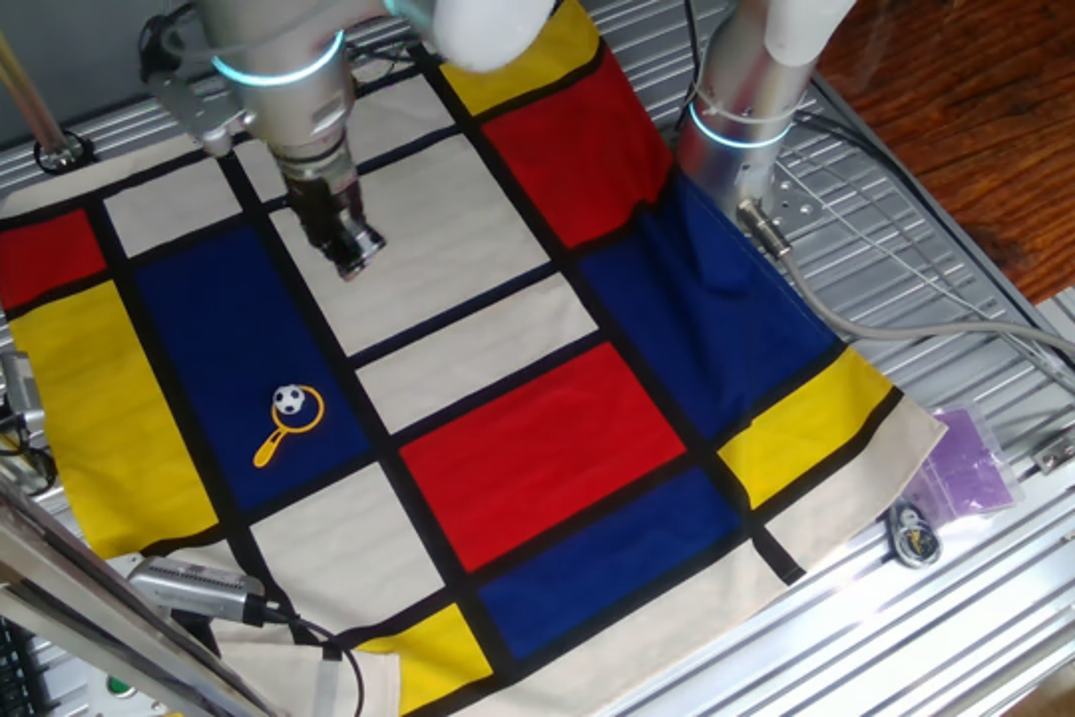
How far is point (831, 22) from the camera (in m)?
0.936
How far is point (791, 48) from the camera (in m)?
0.945
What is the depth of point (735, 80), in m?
1.005
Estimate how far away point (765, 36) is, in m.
0.937
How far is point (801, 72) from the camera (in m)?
0.992
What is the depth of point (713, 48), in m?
1.017
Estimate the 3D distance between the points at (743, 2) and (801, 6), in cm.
6.9
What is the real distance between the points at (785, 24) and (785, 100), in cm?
13.0
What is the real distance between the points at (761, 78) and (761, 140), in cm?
10.1
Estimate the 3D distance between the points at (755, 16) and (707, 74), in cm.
11.6
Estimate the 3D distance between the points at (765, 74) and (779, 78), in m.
0.017
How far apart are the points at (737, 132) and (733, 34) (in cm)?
12.4
